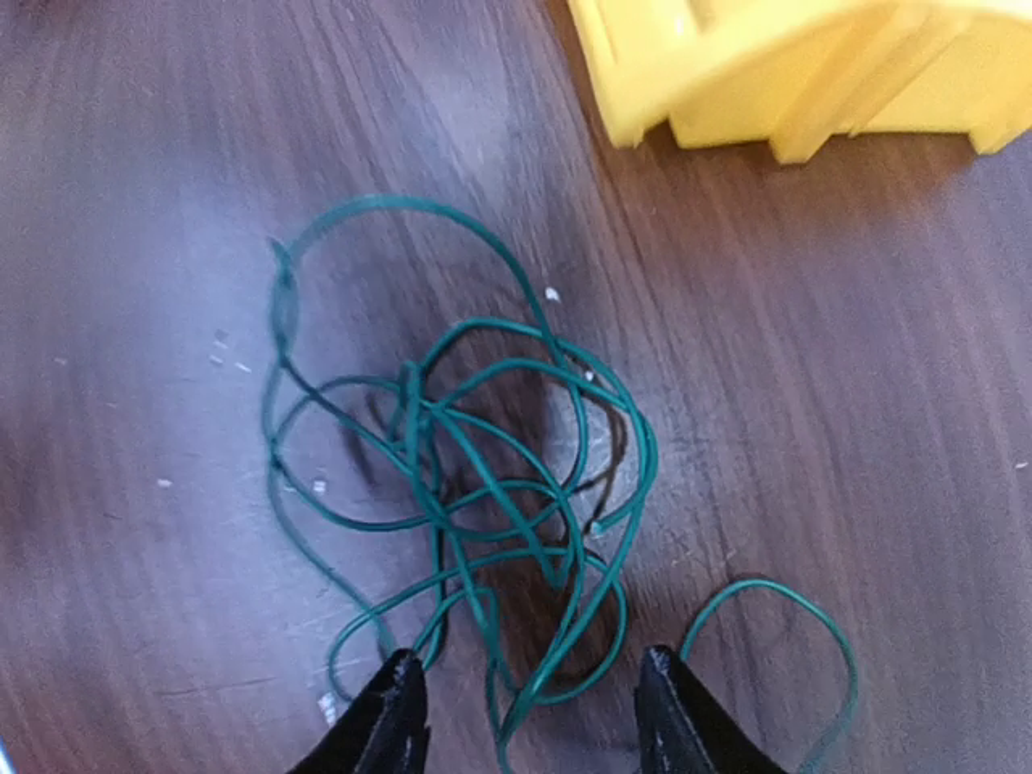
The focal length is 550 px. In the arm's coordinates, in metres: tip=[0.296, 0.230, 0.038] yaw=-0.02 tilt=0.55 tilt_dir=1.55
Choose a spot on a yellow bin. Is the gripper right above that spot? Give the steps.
Yellow bin: pixel (794, 73)
Spot straight below the gripper: (533, 630)
Offset right in the image ≈ 0.058 m
Offset up in the image ≈ 0.117 m
Image right, in the arm's axes = (cos(yaw), sin(yaw)) = (cos(-0.02), sin(-0.02)) = (1.000, -0.020)
Image up, in the arm's axes = (-sin(yaw), cos(yaw)) = (0.020, 1.000)
Move = offset right × image right + offset up × image up = 0.058 × (1.000, -0.020) + 0.117 × (0.020, 1.000) = (0.060, 0.116) m
New position = tip + move = (0.296, 0.230) + (0.060, 0.116) = (0.356, 0.346) m
Distance to move = √(0.060² + 0.116²) = 0.131 m
Lined up (within 0.02 m)? 0.131 ≥ 0.02, so no
